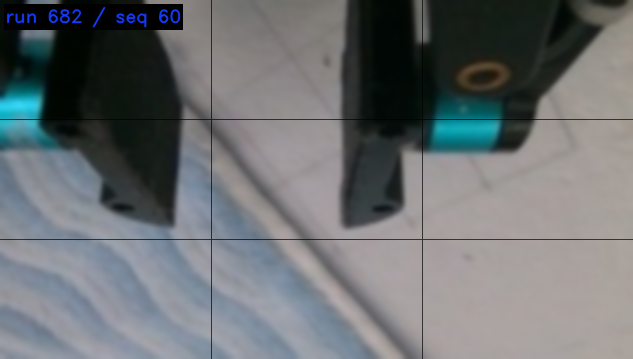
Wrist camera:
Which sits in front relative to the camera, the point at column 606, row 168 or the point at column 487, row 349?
The point at column 606, row 168.
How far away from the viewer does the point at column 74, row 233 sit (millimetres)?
Roughly 158mm.
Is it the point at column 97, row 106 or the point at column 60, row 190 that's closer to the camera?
The point at column 97, row 106.
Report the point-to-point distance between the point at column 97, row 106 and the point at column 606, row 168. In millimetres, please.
Roughly 105mm.
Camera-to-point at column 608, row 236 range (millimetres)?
Roughly 140mm.
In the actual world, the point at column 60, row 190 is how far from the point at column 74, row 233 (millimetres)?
Roughly 13mm.
